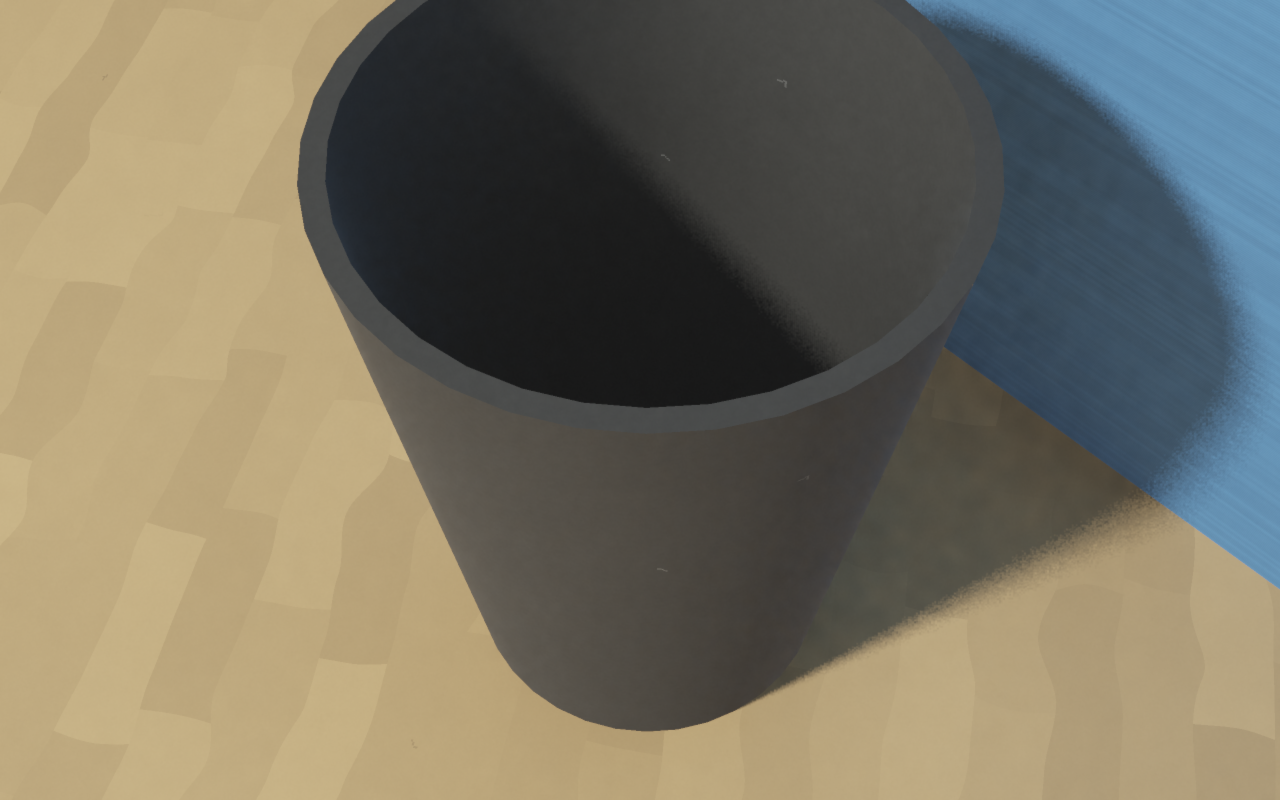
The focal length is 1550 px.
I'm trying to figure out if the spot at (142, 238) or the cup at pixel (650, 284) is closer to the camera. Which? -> cup at pixel (650, 284)
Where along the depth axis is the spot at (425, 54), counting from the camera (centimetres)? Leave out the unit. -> 18.7
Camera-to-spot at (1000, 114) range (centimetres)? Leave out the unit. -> 22.9
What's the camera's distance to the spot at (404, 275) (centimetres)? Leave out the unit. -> 19.7
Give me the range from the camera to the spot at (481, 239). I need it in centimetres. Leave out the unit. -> 21.2
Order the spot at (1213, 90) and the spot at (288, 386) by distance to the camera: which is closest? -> spot at (1213, 90)
